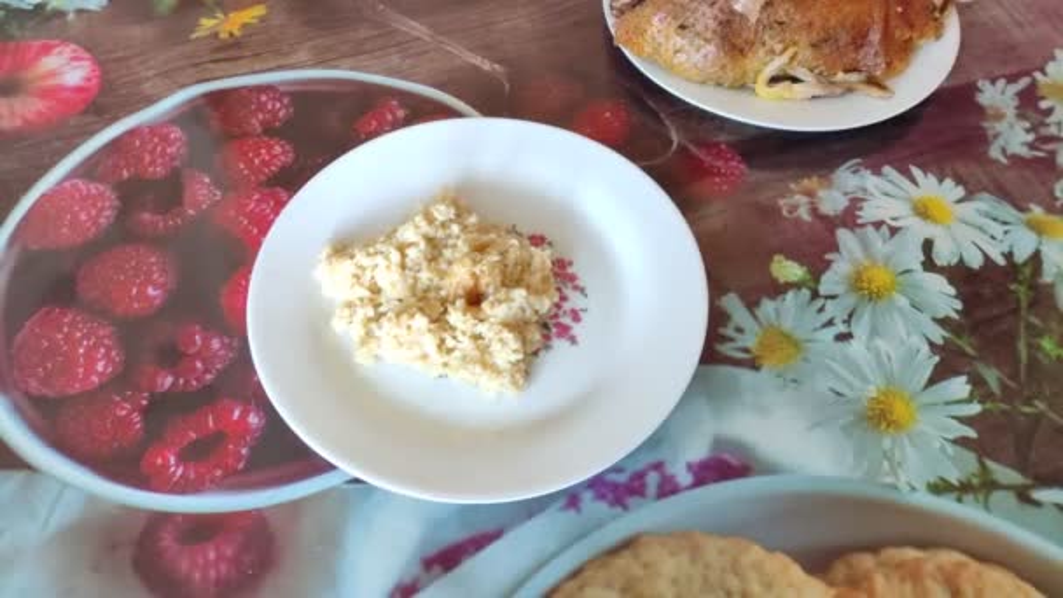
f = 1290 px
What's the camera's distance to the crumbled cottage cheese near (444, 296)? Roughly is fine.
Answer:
0.56 metres.
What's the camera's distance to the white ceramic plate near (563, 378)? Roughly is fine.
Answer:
0.55 metres.
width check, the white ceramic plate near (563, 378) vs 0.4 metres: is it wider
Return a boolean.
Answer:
False
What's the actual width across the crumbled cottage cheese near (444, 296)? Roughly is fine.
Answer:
0.10 metres.
